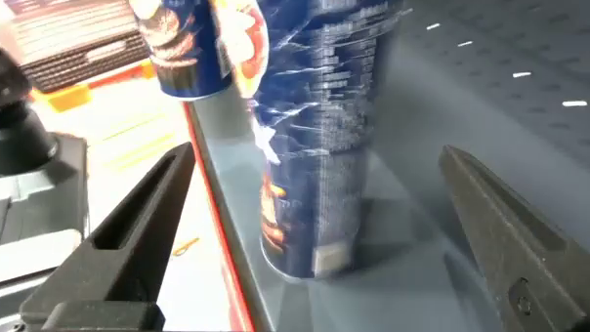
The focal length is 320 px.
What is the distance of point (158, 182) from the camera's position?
100mm

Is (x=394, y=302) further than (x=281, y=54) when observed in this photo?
Yes

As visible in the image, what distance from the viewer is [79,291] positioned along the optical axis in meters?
0.066

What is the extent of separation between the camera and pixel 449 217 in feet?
0.864

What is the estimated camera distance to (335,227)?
0.185m

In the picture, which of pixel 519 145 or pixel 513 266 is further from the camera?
pixel 519 145

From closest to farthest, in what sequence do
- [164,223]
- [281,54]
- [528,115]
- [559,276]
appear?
[559,276]
[164,223]
[281,54]
[528,115]

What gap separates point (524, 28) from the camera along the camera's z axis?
0.286 meters

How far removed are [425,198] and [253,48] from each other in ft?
0.711

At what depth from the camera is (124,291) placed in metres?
0.072

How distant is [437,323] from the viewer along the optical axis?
8.13 inches

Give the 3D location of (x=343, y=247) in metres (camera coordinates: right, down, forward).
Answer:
(0.031, 0.052, 0.202)

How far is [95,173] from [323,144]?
511 millimetres

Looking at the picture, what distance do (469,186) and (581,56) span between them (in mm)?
246

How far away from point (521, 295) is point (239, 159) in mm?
260

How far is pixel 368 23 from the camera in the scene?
108 mm

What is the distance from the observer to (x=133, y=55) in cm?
65.4

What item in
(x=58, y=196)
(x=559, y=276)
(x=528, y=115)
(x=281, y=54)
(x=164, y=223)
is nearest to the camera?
(x=559, y=276)

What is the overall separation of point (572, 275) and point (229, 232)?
22.4 centimetres

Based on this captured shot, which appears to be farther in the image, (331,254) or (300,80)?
(331,254)

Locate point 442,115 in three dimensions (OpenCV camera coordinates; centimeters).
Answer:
(16.4, -5.6, 35.0)

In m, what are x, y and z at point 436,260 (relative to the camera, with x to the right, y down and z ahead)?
(0.105, 0.070, 0.237)

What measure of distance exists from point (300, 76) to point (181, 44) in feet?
0.530
